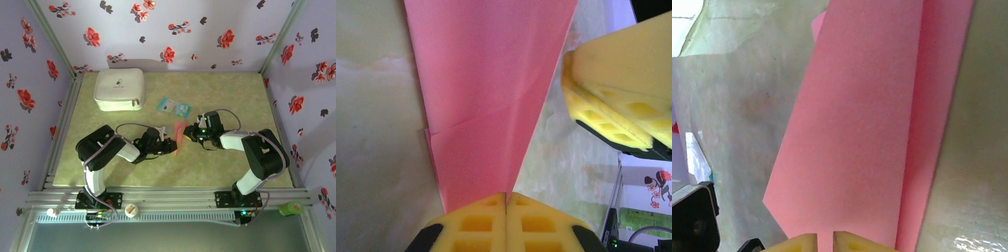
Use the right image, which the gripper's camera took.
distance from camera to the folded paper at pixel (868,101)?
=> Approx. 11.7 cm
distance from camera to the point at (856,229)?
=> Approx. 13.3 cm
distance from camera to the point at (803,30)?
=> Approx. 15.9 cm
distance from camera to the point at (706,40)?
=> Approx. 30.9 cm
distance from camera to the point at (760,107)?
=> Approx. 22.5 cm
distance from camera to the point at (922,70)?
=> Approx. 10.4 cm
